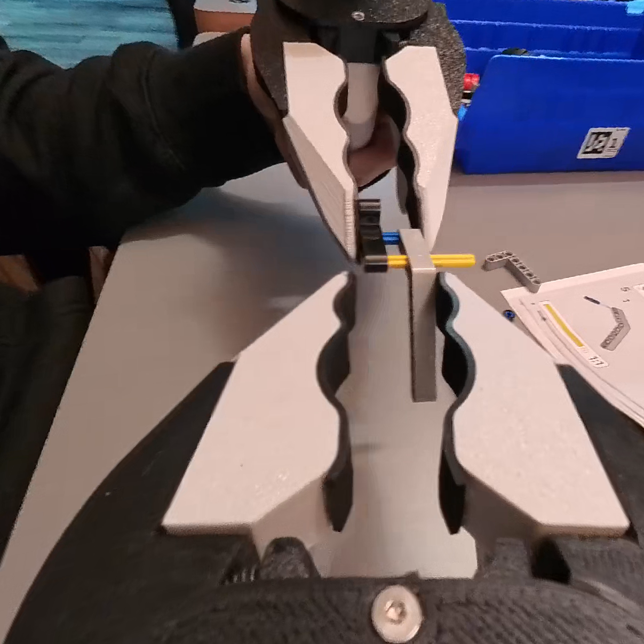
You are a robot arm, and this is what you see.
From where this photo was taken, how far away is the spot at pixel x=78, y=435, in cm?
Approx. 22.6 cm.

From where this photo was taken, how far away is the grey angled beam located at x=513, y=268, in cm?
Approx. 28.6 cm.

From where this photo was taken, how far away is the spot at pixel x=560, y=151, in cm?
Approx. 36.2 cm.

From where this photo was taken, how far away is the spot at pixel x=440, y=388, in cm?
Approx. 22.9 cm.

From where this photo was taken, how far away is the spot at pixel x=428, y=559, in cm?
Approx. 17.5 cm.

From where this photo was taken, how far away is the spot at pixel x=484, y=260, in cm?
Approx. 29.2 cm.

